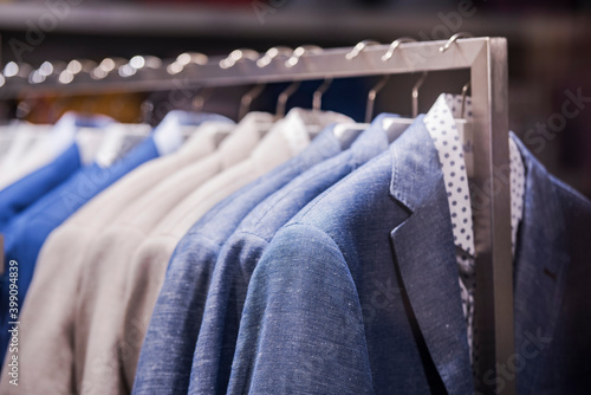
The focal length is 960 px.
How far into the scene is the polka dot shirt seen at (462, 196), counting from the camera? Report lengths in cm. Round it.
~105 centimeters
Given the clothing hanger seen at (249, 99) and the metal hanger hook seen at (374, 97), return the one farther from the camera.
the clothing hanger
